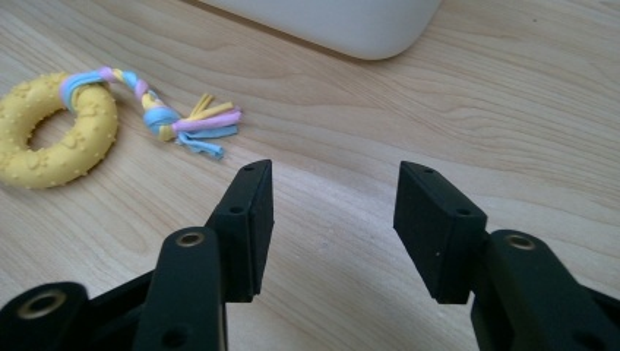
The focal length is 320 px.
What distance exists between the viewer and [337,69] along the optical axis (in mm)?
199

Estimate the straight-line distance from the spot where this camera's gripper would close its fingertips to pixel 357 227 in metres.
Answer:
0.049

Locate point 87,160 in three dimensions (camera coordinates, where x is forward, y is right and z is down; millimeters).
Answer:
(164, -116, -9)

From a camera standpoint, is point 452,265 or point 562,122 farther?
point 562,122

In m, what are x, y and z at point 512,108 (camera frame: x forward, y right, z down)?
(0.183, 0.118, -0.039)

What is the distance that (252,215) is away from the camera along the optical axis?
7.9cm

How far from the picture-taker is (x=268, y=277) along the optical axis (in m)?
0.147

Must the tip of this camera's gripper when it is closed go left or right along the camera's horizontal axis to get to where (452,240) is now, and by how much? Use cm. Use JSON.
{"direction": "right", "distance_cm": 2.6}

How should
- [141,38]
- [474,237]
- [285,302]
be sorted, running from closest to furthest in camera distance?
1. [474,237]
2. [285,302]
3. [141,38]

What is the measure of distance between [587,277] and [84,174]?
254mm

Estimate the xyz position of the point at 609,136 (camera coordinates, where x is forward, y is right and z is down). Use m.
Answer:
(0.173, 0.165, -0.022)

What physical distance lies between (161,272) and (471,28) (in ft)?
0.771

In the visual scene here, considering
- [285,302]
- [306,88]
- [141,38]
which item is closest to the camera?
[285,302]

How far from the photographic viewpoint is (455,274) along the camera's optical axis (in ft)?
0.260

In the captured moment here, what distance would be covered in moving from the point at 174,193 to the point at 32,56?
6.12 inches

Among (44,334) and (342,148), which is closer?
(44,334)

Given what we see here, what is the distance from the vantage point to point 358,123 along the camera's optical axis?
0.181m

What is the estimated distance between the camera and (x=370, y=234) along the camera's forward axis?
0.506 feet

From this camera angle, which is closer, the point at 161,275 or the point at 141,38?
the point at 161,275

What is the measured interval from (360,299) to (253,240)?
8.3 centimetres

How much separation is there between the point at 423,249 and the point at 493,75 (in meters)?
0.156

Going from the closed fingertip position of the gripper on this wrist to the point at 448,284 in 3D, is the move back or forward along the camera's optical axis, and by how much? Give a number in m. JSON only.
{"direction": "back", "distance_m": 0.032}

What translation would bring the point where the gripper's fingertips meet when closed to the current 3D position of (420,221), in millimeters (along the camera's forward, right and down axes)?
(-22, 23, 5)

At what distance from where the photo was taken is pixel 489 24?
0.697 ft

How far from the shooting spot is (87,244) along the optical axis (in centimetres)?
15.7

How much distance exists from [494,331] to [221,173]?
14.0cm

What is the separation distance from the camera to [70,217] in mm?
163
